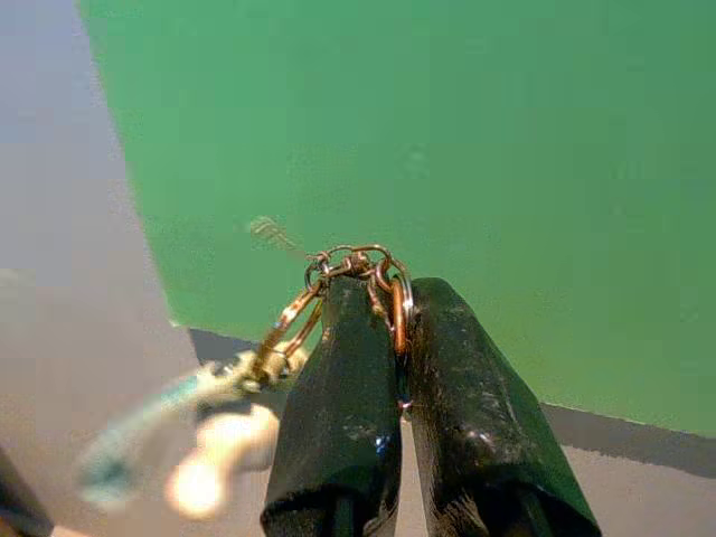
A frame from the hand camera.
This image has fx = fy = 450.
Input: I want to know how far the surface at (511,100) is from the camera. Answer in cm.
Output: ~14.2 cm
Input: I want to know how far the surface at (473,105) is from the camera. Answer in cm.
Output: ~14.5 cm
Input: I want to know how far the surface at (281,97) is from the camera. Answer in cm.
Output: ~16.1 cm
Input: I want to know how far the surface at (442,405) is from the camera. Answer in cm.
Output: ~6.2 cm
Input: I want to know how far the surface at (450,157) is from the camera. Answer in cm.
Output: ~15.6 cm
